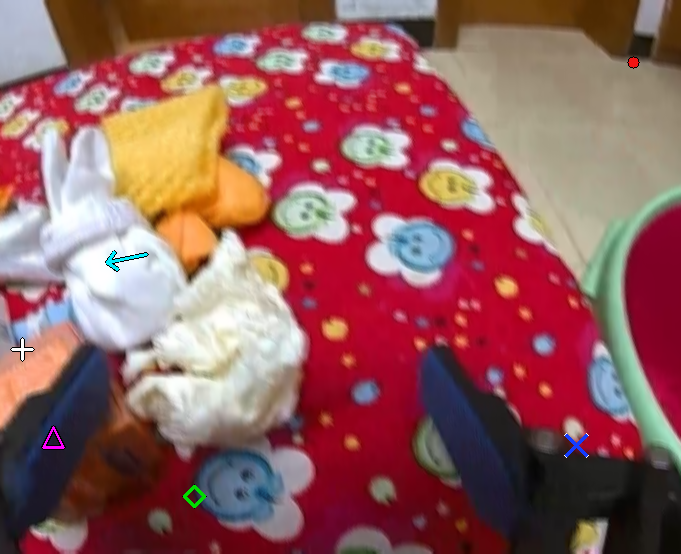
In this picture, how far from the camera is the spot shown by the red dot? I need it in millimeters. 1490 mm.
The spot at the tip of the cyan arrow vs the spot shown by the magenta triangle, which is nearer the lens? The spot shown by the magenta triangle.
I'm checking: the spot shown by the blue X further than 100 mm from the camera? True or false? True.
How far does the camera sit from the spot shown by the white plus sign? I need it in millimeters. 110 mm.
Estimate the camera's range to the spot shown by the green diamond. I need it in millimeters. 129 mm.
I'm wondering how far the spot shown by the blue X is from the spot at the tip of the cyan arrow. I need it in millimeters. 177 mm.
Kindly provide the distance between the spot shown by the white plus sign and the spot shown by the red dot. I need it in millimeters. 2205 mm.
